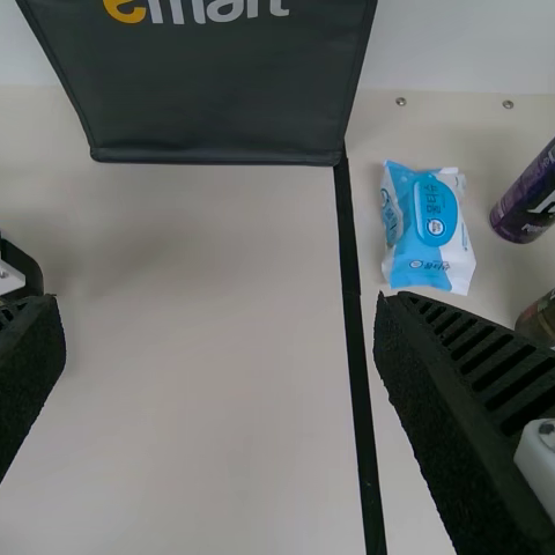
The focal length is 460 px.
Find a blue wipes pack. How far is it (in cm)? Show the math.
Pixel: (429, 251)
Edges: (427, 171), (429, 285)
Size in the image = √((429 − 427)² + (285 − 171)²) = 114 px
Physical size ≈ 11.9 cm
Distance from the camera = focal length × physical size / size in the image = 460 × 11.9 / 114 = 48.0 cm
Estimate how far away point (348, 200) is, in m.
0.523
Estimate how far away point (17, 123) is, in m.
0.563
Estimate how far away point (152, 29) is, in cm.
38.9
